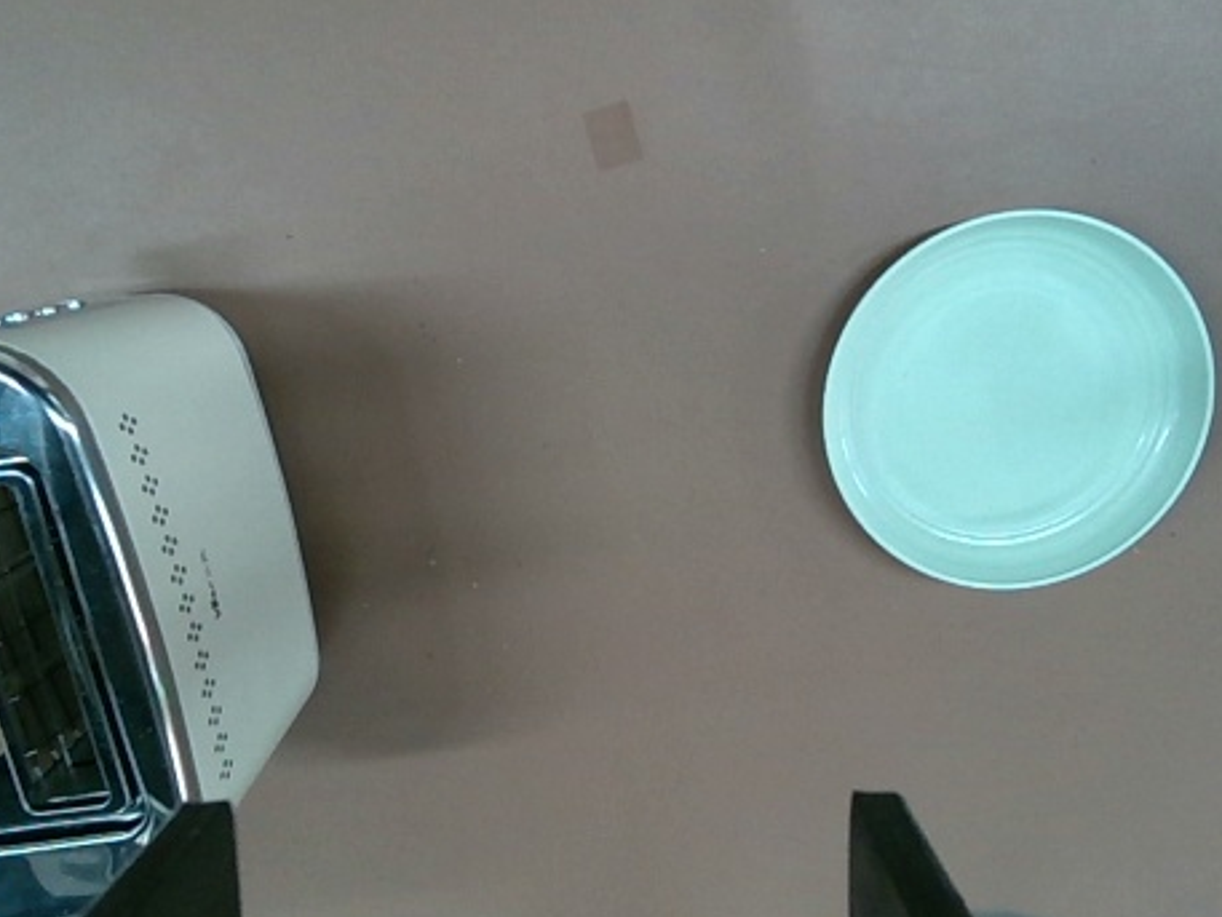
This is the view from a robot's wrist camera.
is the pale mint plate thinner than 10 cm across no
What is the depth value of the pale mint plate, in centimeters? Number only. 54.3
